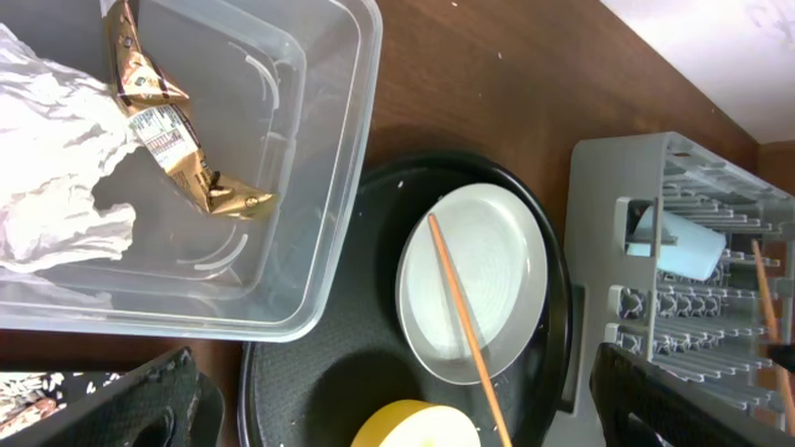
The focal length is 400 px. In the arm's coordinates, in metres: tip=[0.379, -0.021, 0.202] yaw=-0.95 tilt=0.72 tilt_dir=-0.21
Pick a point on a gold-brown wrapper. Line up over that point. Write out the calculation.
Gold-brown wrapper: pixel (168, 124)
Where the gripper would land: (229, 274)
Offset right in the image ~ -0.039 m
Offset up in the image ~ 0.087 m
Image right, in the arm's axes = (cos(yaw), sin(yaw)) = (cos(-0.95), sin(-0.95)) = (0.582, -0.813)
Image up, in the arm's axes = (-sin(yaw), cos(yaw)) = (0.813, 0.582)
Move = offset right * image right + offset up * image up = -0.039 * (0.582, -0.813) + 0.087 * (0.813, 0.582) = (0.048, 0.082) m
New position = tip + move = (0.379, -0.021) + (0.048, 0.082) = (0.427, 0.061) m
Distance to move = sqrt(0.048**2 + 0.082**2) = 0.095 m
Lined up before the move (within 0.02 m)? 0.095 >= 0.02, so no
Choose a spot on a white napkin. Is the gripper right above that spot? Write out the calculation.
White napkin: pixel (51, 174)
Where the gripper would land: (229, 274)
Offset right in the image ~ -0.089 m
Offset up in the image ~ 0.058 m
Image right, in the arm's axes = (cos(yaw), sin(yaw)) = (cos(-0.95), sin(-0.95)) = (0.582, -0.813)
Image up, in the arm's axes = (-sin(yaw), cos(yaw)) = (0.813, 0.582)
Move = offset right * image right + offset up * image up = -0.089 * (0.582, -0.813) + 0.058 * (0.813, 0.582) = (-0.005, 0.106) m
New position = tip + move = (0.379, -0.021) + (-0.005, 0.106) = (0.374, 0.085) m
Distance to move = sqrt((-0.005)**2 + 0.106**2) = 0.106 m
Lined up (within 0.02 m)? 0.106 >= 0.02, so no
